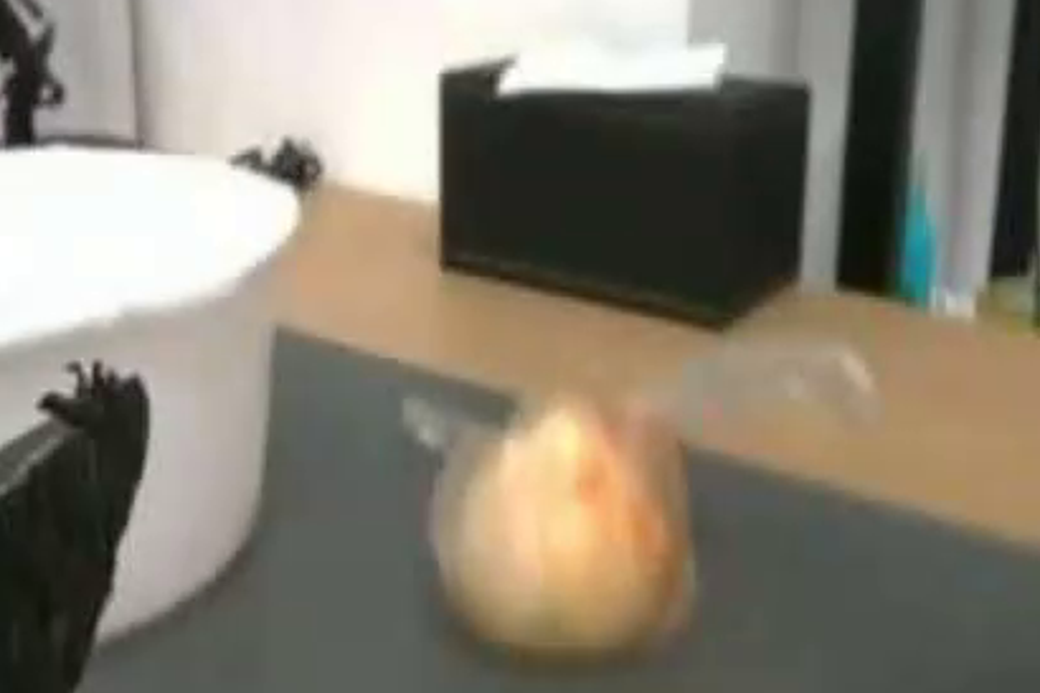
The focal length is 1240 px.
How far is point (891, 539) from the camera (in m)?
0.498
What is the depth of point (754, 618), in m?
0.447
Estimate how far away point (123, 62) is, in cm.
108.3
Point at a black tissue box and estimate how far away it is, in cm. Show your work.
Location: (658, 199)
Edges: (441, 186), (803, 206)
Span in pixels = √((803 - 441)² + (206 - 186)²) = 363 px
Actual span ≈ 22.9 cm
Depth = focal length × actual span / span in pixels = 1240 × 22.9 / 363 = 78.2 cm
